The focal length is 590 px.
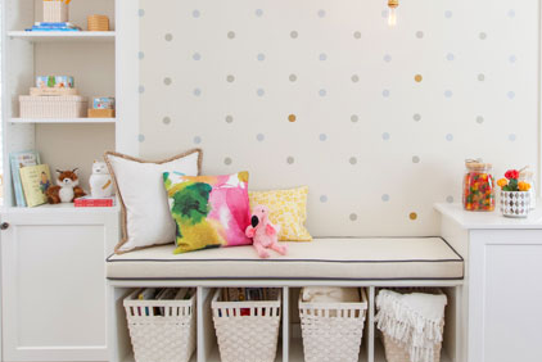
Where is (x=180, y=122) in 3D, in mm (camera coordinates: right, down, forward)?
(-458, -316, 3118)

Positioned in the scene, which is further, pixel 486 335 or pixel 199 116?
pixel 199 116

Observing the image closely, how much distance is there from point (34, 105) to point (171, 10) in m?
0.81

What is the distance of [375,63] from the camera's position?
9.81 ft

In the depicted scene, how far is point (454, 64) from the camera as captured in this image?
2952mm

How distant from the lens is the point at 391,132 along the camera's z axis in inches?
119

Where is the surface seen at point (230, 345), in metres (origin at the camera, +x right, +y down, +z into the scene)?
(-0.16, 0.73, 2.74)

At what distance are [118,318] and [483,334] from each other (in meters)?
1.62

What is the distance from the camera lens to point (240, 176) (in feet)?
10.1

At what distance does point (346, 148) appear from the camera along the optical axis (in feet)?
10.0

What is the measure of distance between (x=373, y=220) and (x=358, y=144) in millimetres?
407

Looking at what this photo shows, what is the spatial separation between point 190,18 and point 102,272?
1329mm

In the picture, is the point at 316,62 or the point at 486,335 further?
the point at 316,62

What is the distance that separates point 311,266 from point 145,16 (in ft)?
5.09

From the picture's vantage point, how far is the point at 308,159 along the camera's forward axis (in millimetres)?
3086

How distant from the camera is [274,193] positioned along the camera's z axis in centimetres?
301

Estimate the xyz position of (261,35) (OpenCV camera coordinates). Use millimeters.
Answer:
(-40, -768, 3029)

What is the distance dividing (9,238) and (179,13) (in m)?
1.35

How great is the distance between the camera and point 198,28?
3.05m

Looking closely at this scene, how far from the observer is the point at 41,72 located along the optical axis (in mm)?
3164

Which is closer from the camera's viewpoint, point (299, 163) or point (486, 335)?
point (486, 335)
